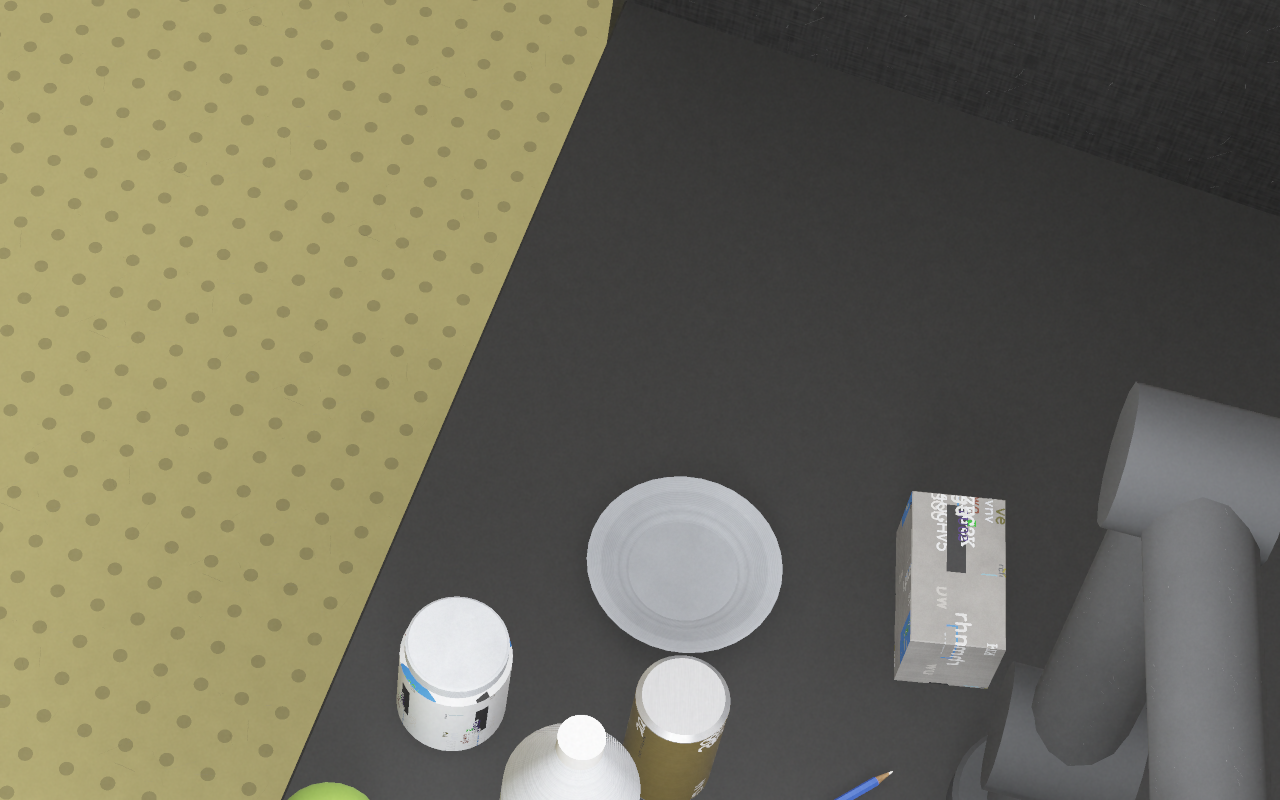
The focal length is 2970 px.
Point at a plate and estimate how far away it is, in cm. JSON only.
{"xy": [684, 564], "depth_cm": 223.1}
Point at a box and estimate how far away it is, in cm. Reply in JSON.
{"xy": [950, 590], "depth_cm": 216.8}
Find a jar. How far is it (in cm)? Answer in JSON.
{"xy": [454, 674], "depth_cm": 205.7}
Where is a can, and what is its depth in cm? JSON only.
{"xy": [676, 726], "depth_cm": 203.6}
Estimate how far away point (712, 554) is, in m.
2.237
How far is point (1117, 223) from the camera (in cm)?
243.0
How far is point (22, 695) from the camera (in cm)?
278.9
